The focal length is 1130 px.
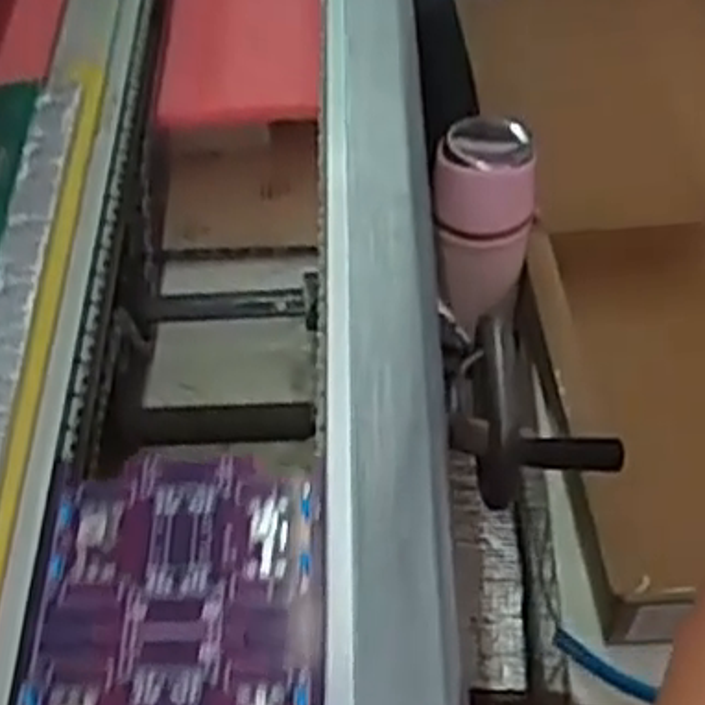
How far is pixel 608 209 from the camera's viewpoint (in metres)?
1.32

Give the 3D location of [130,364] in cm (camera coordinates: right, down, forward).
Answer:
(-11.9, 0.6, 60.0)

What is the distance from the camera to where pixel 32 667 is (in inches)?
15.69

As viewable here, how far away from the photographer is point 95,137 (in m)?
0.61

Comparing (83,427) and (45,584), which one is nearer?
(45,584)

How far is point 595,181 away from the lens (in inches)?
50.34

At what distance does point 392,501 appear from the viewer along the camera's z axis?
1.468 feet

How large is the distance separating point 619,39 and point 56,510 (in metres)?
0.81

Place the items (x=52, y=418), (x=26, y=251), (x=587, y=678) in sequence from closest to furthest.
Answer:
(x=52, y=418)
(x=26, y=251)
(x=587, y=678)

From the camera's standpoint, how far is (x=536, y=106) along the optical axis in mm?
1180

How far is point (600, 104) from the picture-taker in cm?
116.2

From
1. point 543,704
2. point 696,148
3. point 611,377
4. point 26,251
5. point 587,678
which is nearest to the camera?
point 26,251

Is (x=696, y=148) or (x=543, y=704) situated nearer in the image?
(x=543, y=704)

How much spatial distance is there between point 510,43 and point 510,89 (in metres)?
0.07

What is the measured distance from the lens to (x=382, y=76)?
646 millimetres

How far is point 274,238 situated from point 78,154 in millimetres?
152

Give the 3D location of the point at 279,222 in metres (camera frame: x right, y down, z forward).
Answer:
(-0.046, -0.080, 0.716)

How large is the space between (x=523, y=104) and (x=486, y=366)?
66.5cm

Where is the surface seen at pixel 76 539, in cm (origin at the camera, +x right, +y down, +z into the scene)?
(-10.9, 7.4, 43.6)

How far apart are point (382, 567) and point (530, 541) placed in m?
0.33

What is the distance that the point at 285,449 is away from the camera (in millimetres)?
579

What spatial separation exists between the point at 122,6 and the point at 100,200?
179 millimetres

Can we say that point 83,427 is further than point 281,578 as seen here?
Yes
